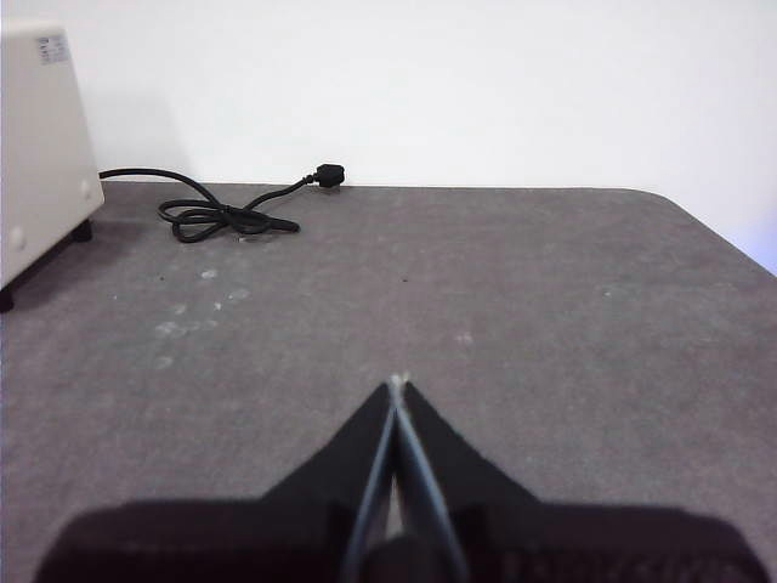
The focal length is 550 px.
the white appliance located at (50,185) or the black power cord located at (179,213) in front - the white appliance
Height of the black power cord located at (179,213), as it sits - 2.9 cm
